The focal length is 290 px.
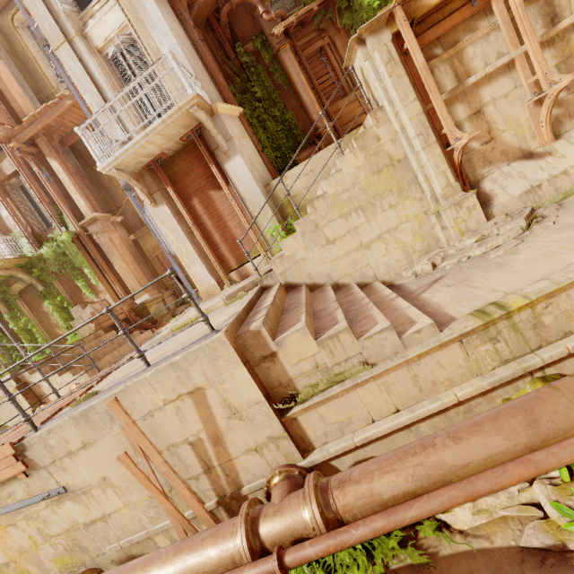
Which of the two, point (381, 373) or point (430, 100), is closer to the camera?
point (381, 373)

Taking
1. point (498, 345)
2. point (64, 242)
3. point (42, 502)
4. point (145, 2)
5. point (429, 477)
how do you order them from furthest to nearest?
point (64, 242)
point (145, 2)
point (42, 502)
point (498, 345)
point (429, 477)

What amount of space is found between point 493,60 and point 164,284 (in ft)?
49.0

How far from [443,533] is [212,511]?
298 centimetres

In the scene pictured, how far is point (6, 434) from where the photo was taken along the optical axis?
549 centimetres

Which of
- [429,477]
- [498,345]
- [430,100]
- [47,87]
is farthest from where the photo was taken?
[47,87]

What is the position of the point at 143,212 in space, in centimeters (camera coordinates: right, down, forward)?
(-447, -234, 896)

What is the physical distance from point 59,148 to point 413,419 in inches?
667

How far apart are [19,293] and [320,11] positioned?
706 inches

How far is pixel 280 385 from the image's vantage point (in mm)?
3838

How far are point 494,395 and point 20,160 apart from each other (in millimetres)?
18821

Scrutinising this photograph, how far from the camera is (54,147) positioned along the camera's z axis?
41.9 ft

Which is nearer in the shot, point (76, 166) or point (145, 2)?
point (145, 2)

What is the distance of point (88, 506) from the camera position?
4.19m

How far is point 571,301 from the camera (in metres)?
3.29

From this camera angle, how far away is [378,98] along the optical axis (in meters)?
5.73

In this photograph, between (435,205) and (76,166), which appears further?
(76,166)

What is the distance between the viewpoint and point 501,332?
341cm

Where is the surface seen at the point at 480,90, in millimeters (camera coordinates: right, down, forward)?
(3780, -3850, 5613)

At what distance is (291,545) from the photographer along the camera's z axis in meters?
3.19

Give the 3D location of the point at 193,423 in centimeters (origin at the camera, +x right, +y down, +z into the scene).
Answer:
(-124, 181, 380)

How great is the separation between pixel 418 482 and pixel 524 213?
5103mm

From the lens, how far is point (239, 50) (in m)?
9.49
